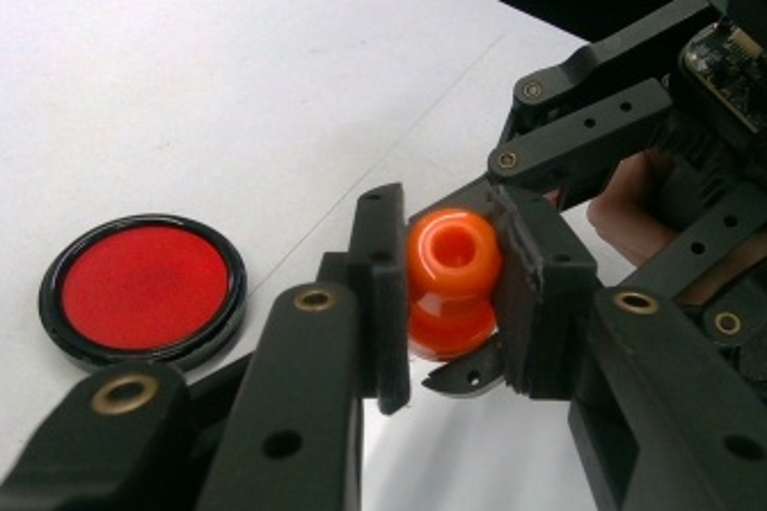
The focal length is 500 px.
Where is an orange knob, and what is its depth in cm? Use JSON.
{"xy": [452, 246], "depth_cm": 10.4}
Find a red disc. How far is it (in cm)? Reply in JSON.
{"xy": [145, 280], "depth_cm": 18.3}
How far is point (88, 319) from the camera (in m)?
0.169
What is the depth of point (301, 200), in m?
0.241
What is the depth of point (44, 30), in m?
0.269
